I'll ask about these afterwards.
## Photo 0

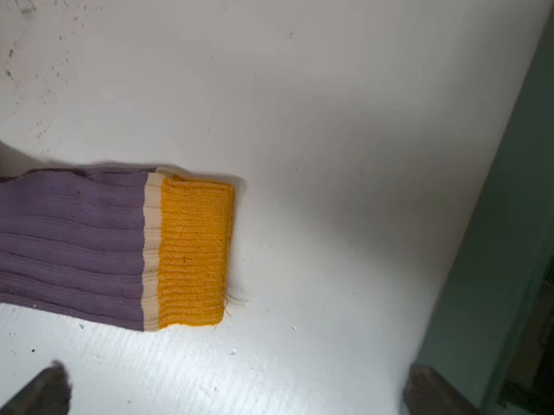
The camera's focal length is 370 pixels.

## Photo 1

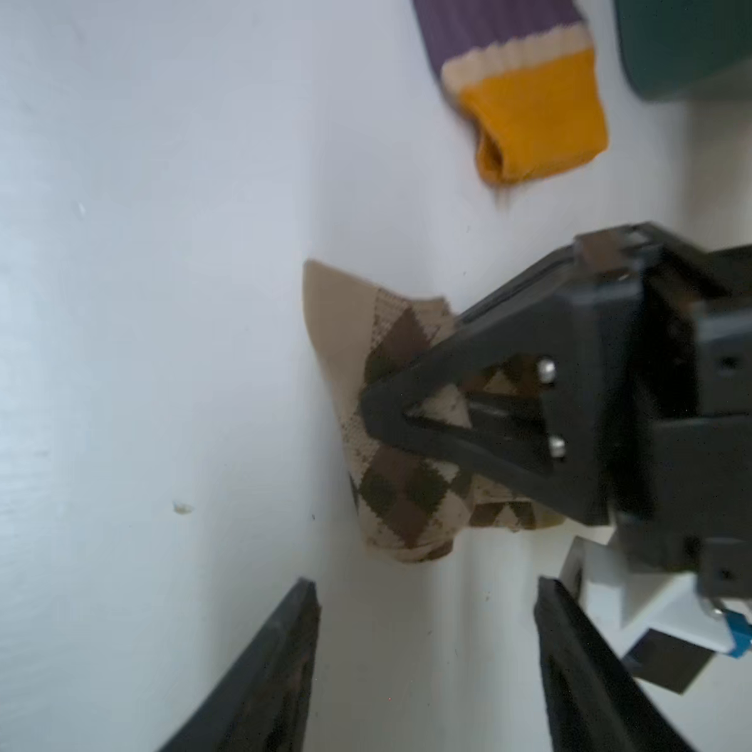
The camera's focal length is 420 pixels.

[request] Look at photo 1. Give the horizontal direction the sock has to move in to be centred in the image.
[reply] left
